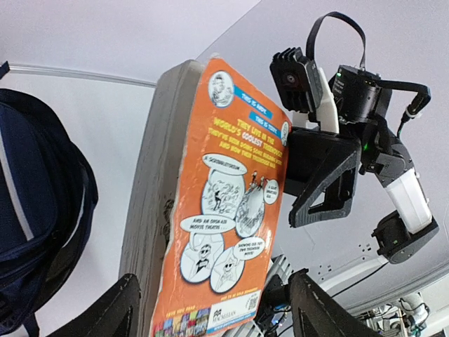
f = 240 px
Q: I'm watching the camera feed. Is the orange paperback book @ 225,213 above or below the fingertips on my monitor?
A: The orange paperback book @ 225,213 appears above the fingertips in the image.
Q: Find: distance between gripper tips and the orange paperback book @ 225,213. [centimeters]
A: Around 6 cm, I'd say.
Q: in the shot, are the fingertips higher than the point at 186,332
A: Yes.
